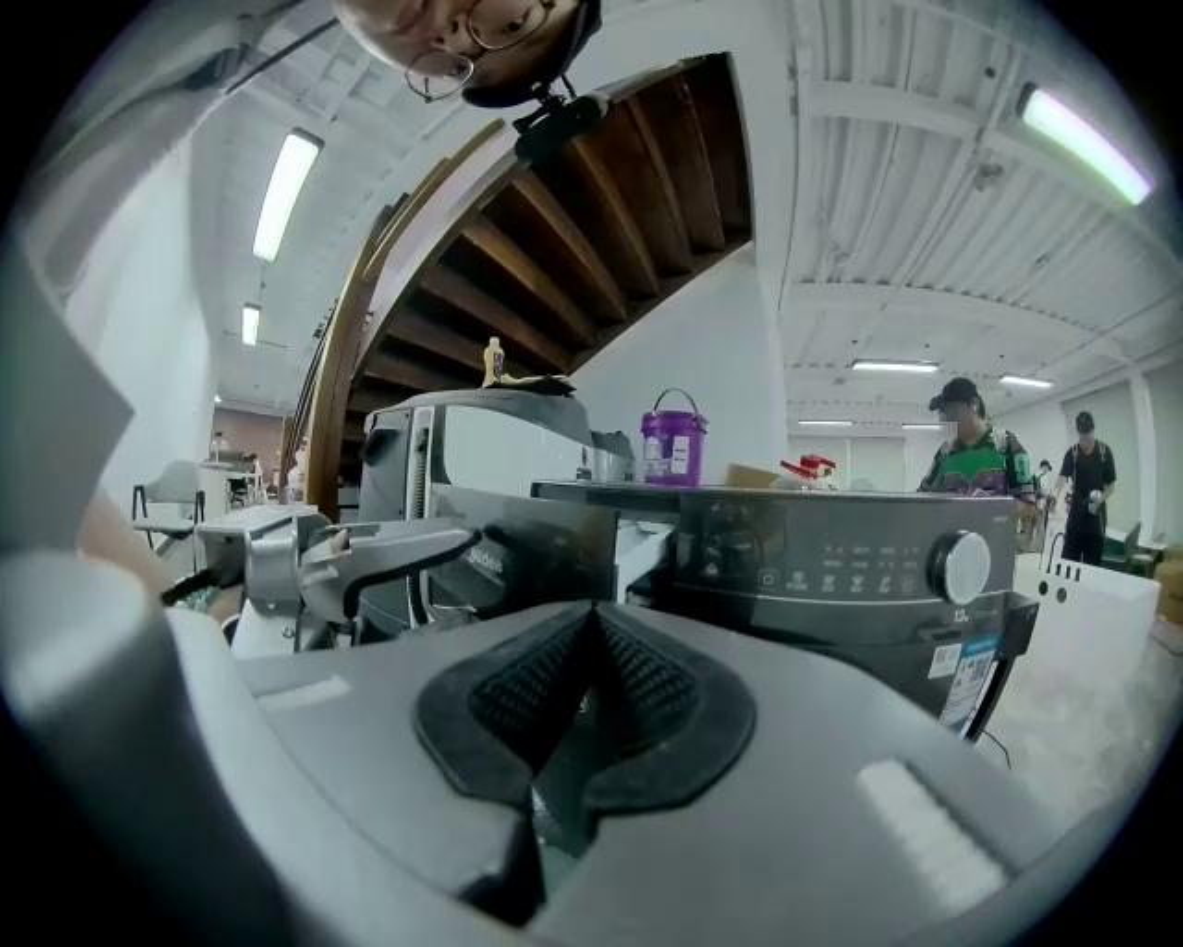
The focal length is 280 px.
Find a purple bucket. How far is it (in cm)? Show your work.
Pixel: (675, 435)
Edge pixels: (644, 437), (705, 437)
Apparent size = 705 - 644 = 61 px
Actual size ≈ 14.5 cm
Distance from the camera = focal length × actual size / apparent size = 280 × 14.5 / 61 = 66.6 cm
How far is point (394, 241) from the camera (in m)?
0.970
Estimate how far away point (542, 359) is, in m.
1.738
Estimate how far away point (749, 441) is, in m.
1.528
